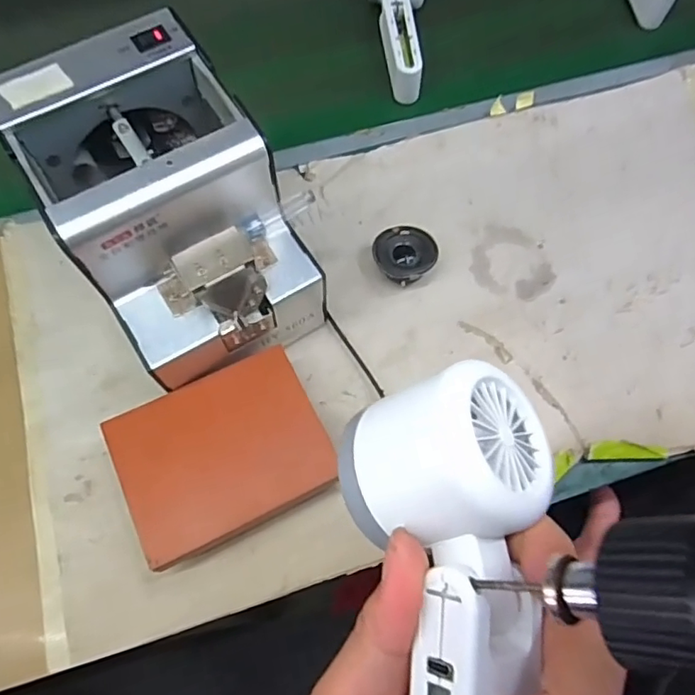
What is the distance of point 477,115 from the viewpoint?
0.521 m

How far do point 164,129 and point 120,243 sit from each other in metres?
0.114

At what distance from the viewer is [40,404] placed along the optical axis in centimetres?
42.0

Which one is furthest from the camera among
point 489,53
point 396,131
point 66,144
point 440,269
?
point 489,53

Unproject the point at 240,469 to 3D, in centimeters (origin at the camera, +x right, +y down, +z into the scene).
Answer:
(-6.9, 8.1, 37.0)

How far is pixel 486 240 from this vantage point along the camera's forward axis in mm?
473

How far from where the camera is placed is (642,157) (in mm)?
487

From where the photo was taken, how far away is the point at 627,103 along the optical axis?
0.516m

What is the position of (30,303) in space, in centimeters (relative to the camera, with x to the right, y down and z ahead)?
(-24.5, -3.3, 45.1)

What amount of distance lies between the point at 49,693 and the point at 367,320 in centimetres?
34.0

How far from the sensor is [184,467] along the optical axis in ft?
1.202

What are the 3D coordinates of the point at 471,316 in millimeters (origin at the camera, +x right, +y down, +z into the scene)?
(98, -24, 440)

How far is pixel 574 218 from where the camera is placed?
0.477m

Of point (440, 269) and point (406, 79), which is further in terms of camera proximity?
point (406, 79)

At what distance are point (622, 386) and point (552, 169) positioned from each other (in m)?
0.207

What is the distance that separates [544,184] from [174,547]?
1.357ft

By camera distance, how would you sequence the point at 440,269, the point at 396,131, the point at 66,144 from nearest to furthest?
1. the point at 66,144
2. the point at 440,269
3. the point at 396,131

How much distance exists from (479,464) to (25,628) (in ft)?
1.137

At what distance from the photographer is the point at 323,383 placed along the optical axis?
42.2 centimetres

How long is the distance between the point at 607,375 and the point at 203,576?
12.83 inches

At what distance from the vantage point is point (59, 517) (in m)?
0.388

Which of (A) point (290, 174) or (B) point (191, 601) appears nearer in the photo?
(B) point (191, 601)

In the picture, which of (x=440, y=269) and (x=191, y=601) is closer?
(x=191, y=601)
